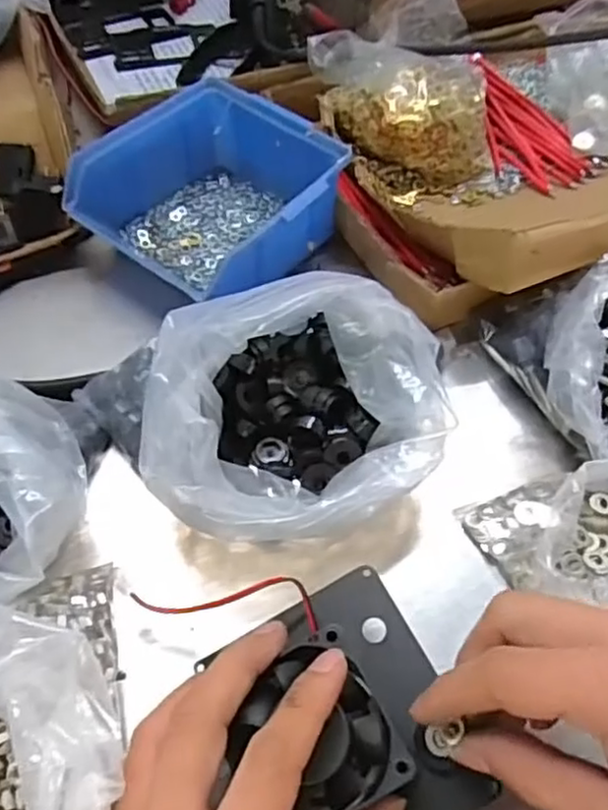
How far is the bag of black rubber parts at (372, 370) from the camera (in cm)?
32.6
